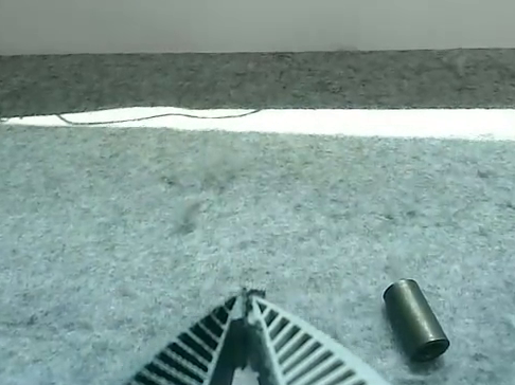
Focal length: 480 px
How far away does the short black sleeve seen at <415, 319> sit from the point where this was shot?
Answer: It's about 0.215m away.
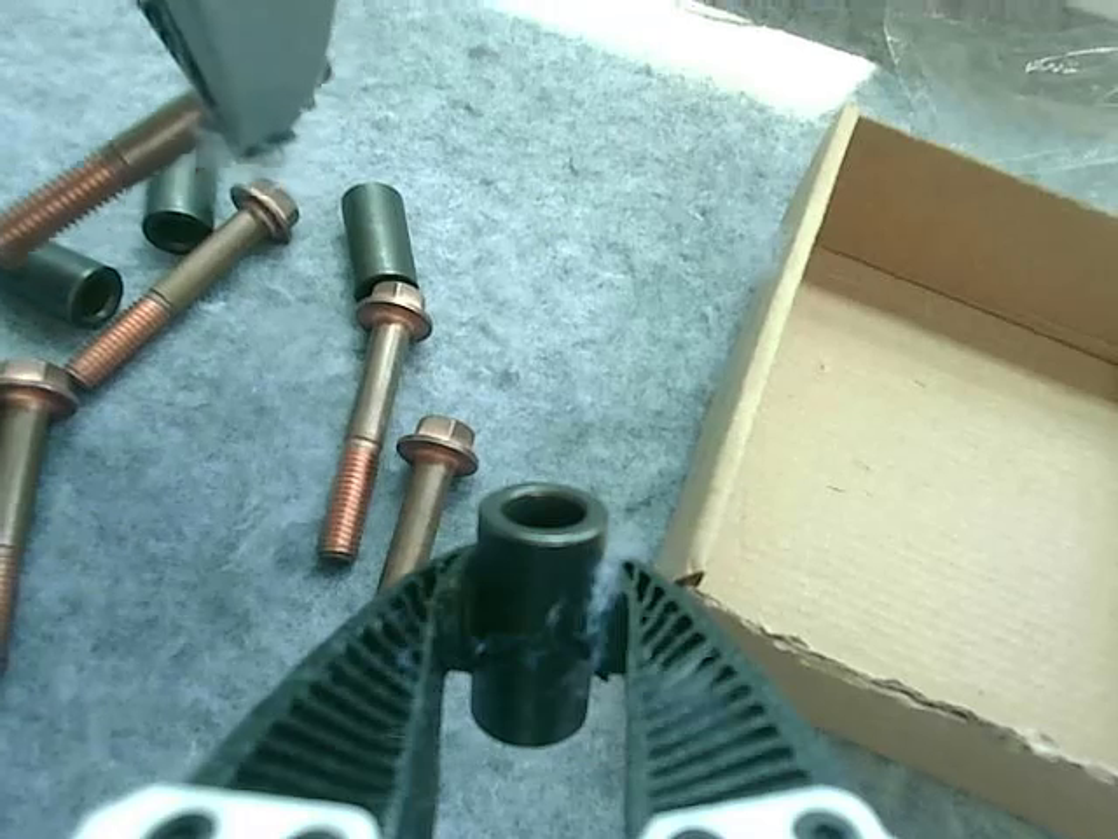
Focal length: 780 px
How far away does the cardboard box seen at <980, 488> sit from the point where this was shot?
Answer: It's about 0.224m away.
